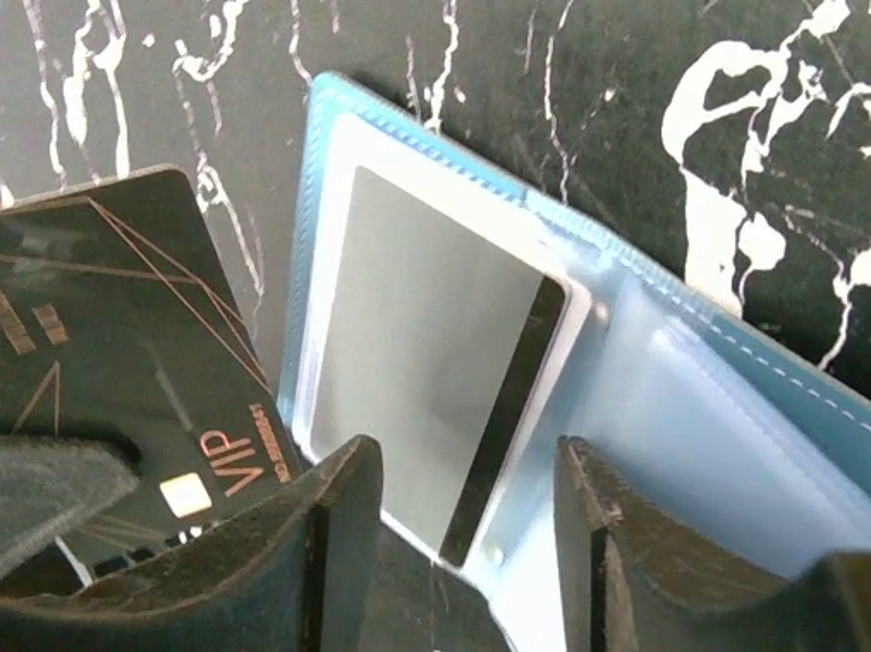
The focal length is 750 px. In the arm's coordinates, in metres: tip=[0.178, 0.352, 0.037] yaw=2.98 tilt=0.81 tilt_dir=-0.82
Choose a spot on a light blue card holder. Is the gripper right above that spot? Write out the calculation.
Light blue card holder: pixel (749, 443)
Going straight down, the gripper lands at: (498, 430)
Offset right in the picture ≈ 0.052 m
Offset up in the picture ≈ 0.016 m
Picture right, in the arm's axes = (cos(yaw), sin(yaw)) = (cos(2.98), sin(2.98)) = (-0.987, 0.161)
Picture up, in the arm's axes = (-sin(yaw), cos(yaw)) = (-0.161, -0.987)
Move = offset right × picture right + offset up × picture up = 0.052 × (-0.987, 0.161) + 0.016 × (-0.161, -0.987) = (-0.054, -0.007) m
Goal = tip + move = (0.178, 0.352) + (-0.054, -0.007) = (0.124, 0.345) m
Distance to move = √((-0.054)² + (-0.007)²) = 0.054 m
Lined up (within 0.02 m)? 0.054 ≥ 0.02, so no
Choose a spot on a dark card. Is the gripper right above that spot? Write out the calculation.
Dark card: pixel (57, 295)
Going straight down, the gripper lands at: (498, 430)
Offset right in the picture ≈ -0.057 m
Offset up in the picture ≈ 0.033 m
Picture right, in the arm's axes = (cos(yaw), sin(yaw)) = (cos(2.98), sin(2.98)) = (-0.987, 0.161)
Picture up, in the arm's axes = (-sin(yaw), cos(yaw)) = (-0.161, -0.987)
Move = offset right × picture right + offset up × picture up = -0.057 × (-0.987, 0.161) + 0.033 × (-0.161, -0.987) = (0.051, -0.042) m
Goal = tip + move = (0.178, 0.352) + (0.051, -0.042) = (0.229, 0.310) m
Distance to move = √(0.051² + (-0.042)²) = 0.066 m
Lined up (within 0.02 m)? 0.066 ≥ 0.02, so no
